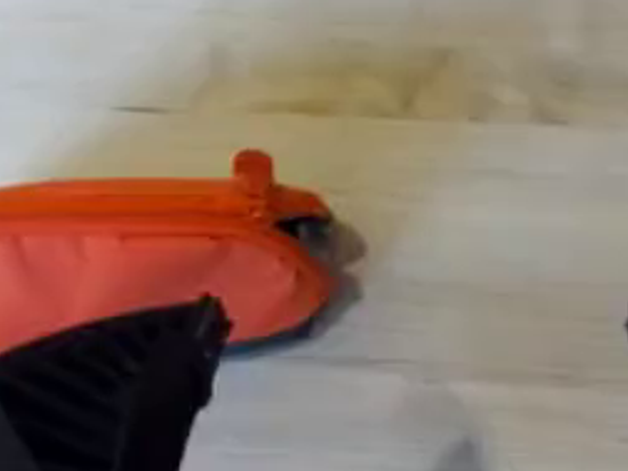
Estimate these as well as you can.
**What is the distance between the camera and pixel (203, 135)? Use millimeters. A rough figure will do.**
505 mm

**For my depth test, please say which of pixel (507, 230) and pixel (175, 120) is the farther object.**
pixel (175, 120)

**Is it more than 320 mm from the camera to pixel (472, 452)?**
yes

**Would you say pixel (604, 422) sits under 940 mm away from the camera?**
yes

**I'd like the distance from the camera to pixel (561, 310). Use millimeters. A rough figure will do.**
424 mm

